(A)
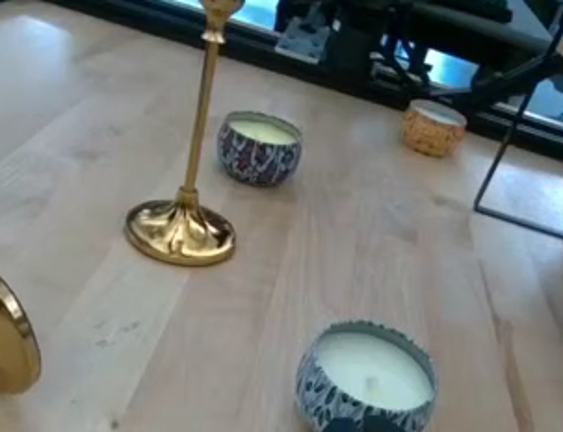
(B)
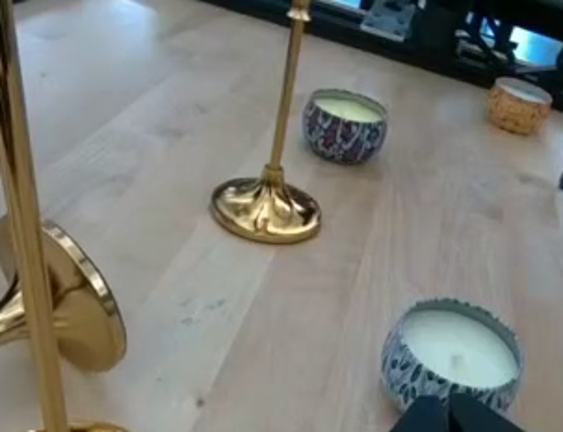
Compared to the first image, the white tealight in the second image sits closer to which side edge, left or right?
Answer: right
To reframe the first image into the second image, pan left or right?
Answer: left
